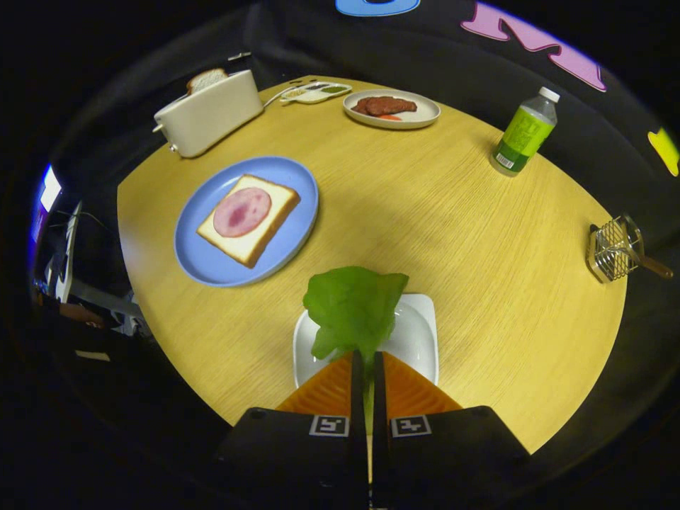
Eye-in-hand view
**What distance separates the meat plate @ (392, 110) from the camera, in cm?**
37.2

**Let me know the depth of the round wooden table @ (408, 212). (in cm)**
27.0

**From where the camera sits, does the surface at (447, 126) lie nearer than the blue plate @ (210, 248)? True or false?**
False.

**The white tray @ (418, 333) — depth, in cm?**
19.3

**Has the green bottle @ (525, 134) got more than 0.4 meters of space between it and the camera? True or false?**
False.

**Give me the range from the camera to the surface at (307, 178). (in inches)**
10.8

